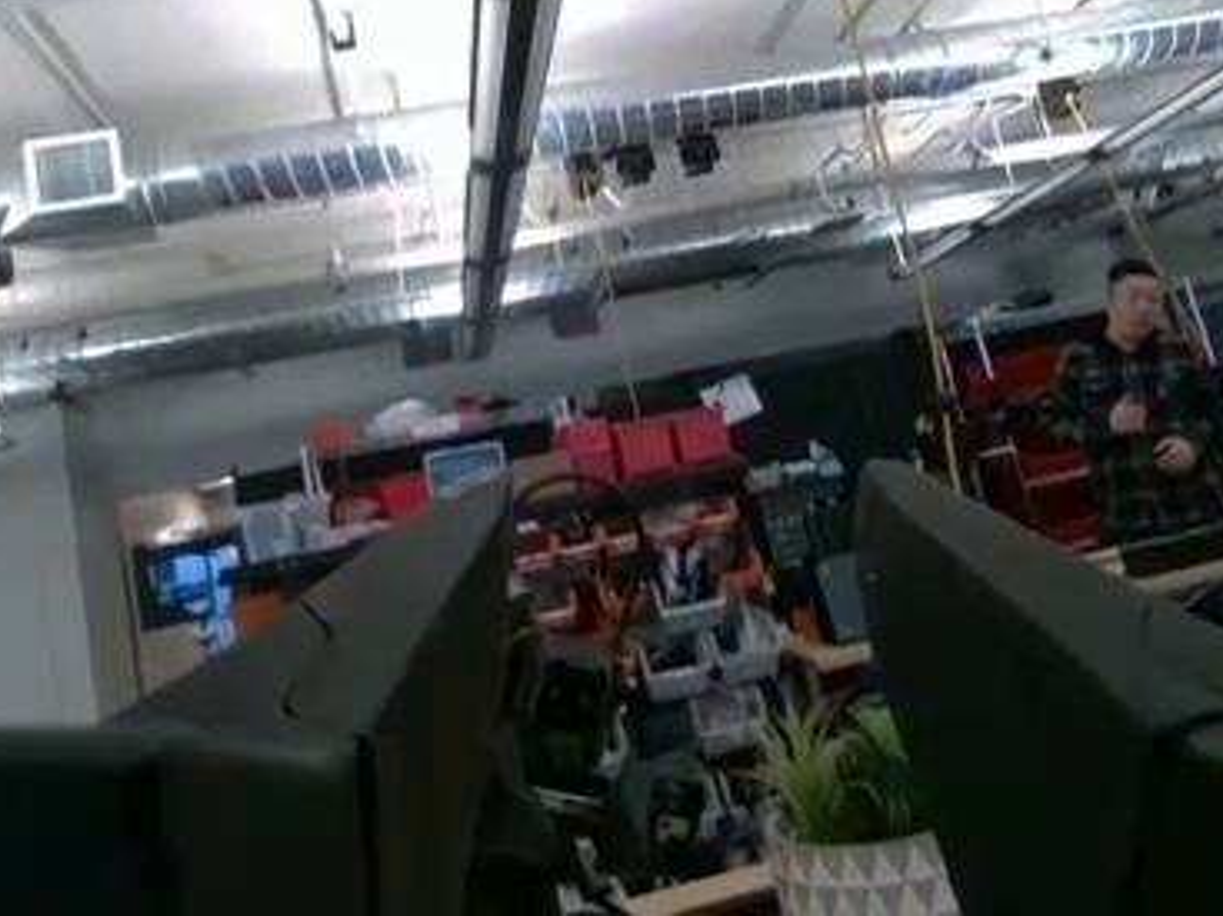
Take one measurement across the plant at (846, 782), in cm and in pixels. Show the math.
True span ≈ 7.3 cm
Edge pixels: (846, 707), (846, 844)
Span in the image = 844 − 707 = 137 px
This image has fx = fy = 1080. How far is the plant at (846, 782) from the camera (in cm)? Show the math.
Distance from the camera = focal length × true span ÷ span in the image = 1080 × 7.3 ÷ 137 = 57.5 cm
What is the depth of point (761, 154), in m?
4.946
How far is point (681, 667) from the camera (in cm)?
230.0
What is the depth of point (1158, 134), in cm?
493.5
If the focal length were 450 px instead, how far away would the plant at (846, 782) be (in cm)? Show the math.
Distance from the camera = focal length × true span ÷ span in the image = 450 × 7.3 ÷ 137 = 24.0 cm
